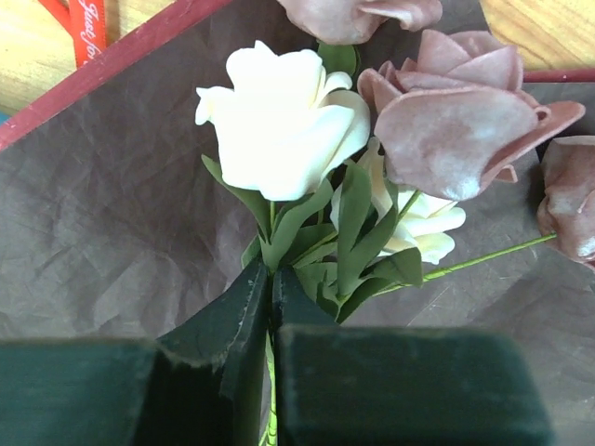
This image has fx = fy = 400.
Q: Distance from the spot at pixel (515,79) to the spot at pixel (391,52), in centimetres? Use a full sentence.
A: A string stretched from the spot at pixel (391,52) to the spot at pixel (515,79) would measure 5.1 cm.
Q: Looking at this photo, what's the depth of the spot at pixel (230,336), in centimetres? Use a full sentence.
A: From the viewpoint of this photo, the spot at pixel (230,336) is 7.8 cm away.
Q: What's the z-distance of the spot at pixel (226,399) from the camera, in centimetres? Use a full sentence.
A: The depth of the spot at pixel (226,399) is 6.0 cm.
Q: Need depth of the spot at pixel (146,38) from the camera. (Unit: centimetres) Use a full sentence.
A: The depth at the spot at pixel (146,38) is 11.9 cm.
Q: I'd like the distance from the camera to the spot at pixel (515,79). (Unit: centimetres) Use a full sentence.
A: The camera sees the spot at pixel (515,79) at a depth of 9.0 cm.
Q: What's the camera's distance to the spot at pixel (391,52), in centimetres? Use a full sentence.
A: Along the camera's viewing axis, the spot at pixel (391,52) is 13.2 cm out.
